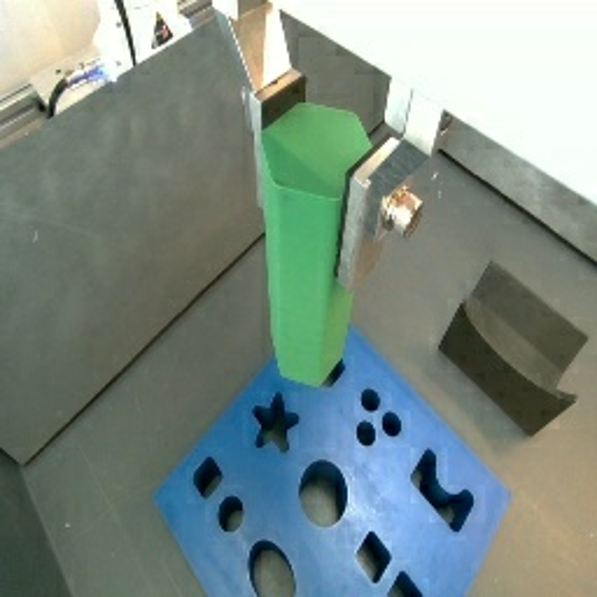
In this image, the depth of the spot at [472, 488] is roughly 33 centimeters.
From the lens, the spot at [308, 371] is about 19 centimeters away.
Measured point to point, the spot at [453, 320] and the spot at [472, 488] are 14 centimeters apart.
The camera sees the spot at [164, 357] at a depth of 44 centimeters.
